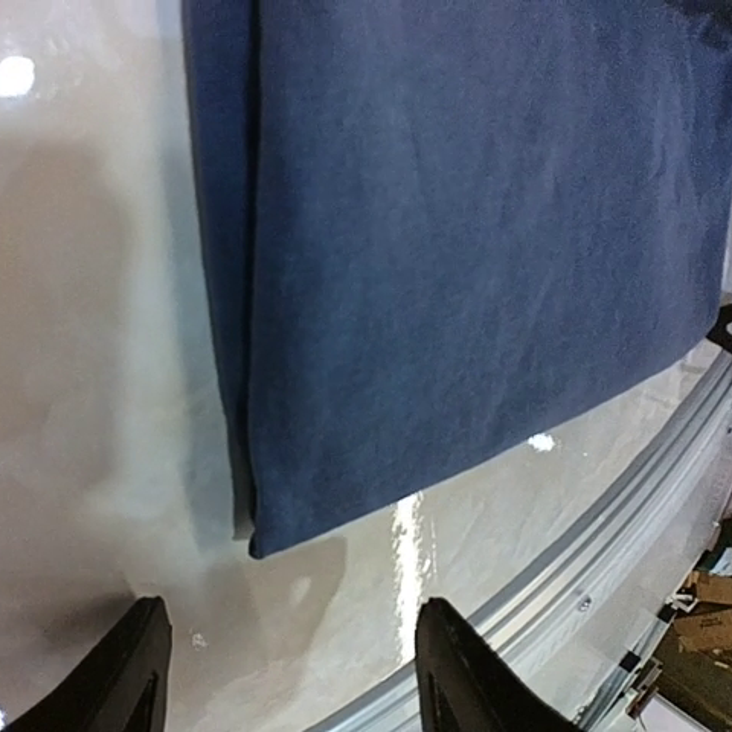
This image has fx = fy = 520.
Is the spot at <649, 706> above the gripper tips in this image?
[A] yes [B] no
B
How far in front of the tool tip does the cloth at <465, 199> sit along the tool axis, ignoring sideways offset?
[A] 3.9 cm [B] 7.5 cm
A
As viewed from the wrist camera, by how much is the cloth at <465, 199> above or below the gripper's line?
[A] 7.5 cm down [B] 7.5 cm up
B
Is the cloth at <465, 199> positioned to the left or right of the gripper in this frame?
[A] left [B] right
B
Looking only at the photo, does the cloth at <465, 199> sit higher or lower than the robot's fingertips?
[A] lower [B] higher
B
